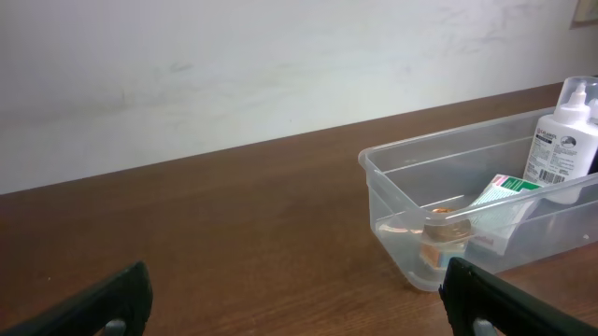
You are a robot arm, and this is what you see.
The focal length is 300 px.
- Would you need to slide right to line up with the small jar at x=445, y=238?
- yes
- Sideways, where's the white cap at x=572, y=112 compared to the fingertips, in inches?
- right 11.6 inches
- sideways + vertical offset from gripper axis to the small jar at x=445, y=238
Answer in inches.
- right 4.6 inches, down 3.3 inches
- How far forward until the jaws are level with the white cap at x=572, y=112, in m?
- 0.247 metres
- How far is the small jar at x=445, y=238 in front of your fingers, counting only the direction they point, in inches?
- 4.7 inches
